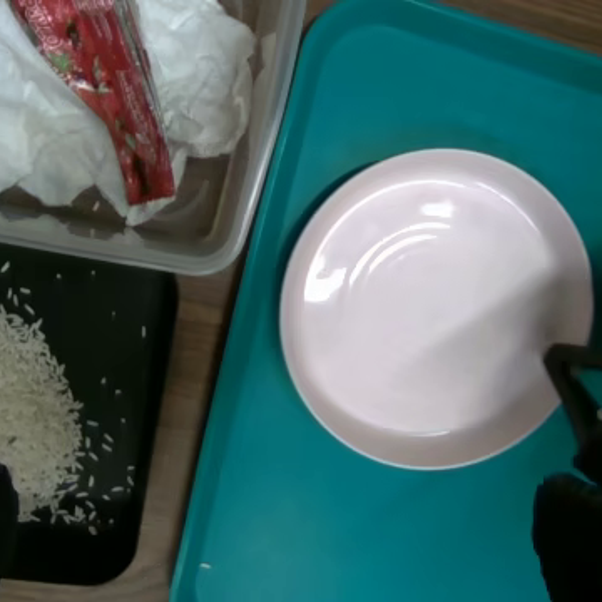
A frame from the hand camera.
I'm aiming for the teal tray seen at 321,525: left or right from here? right
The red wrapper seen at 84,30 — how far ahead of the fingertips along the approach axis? about 21.3 centimetres
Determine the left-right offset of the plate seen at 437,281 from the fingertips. right 9.7 centimetres
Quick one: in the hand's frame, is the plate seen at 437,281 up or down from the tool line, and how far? down 6.1 centimetres
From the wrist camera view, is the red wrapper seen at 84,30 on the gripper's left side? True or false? true
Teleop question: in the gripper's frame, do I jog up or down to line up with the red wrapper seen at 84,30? up
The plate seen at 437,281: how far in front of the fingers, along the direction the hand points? about 23.2 centimetres
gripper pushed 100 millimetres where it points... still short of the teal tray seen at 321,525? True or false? true
